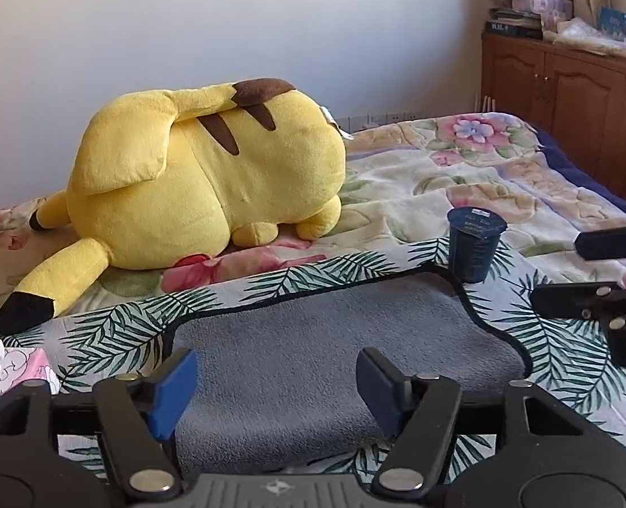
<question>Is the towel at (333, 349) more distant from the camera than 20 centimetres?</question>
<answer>yes</answer>
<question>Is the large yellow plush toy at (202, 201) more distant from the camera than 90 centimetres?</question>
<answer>no</answer>
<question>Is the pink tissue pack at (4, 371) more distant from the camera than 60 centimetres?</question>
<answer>no</answer>
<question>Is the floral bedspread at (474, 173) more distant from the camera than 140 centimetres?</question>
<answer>no</answer>
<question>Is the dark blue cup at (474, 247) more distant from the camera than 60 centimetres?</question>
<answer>no</answer>
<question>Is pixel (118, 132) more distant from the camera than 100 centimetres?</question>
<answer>no</answer>
